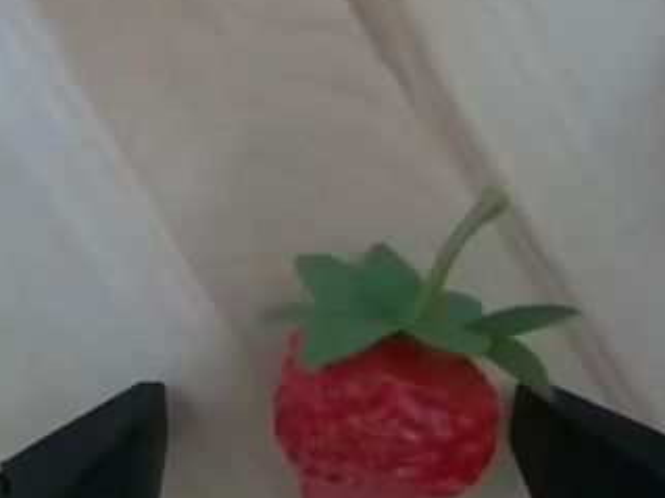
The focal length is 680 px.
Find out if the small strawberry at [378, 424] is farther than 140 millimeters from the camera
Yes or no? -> No
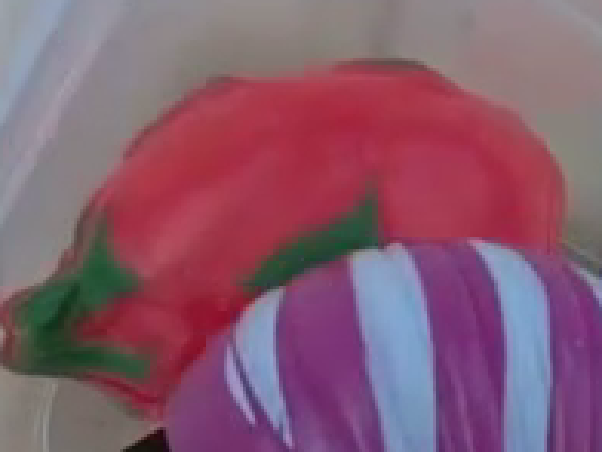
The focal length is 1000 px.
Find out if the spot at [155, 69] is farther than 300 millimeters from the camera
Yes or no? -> No
